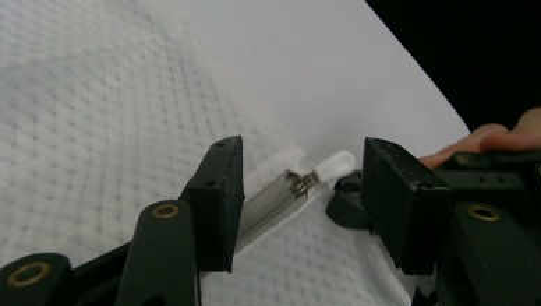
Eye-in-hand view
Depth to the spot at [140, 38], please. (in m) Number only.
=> 0.172
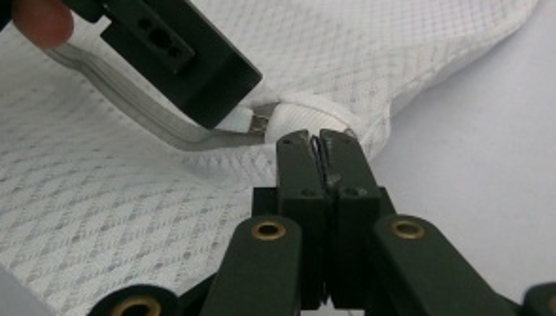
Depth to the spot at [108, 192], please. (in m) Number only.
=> 0.135
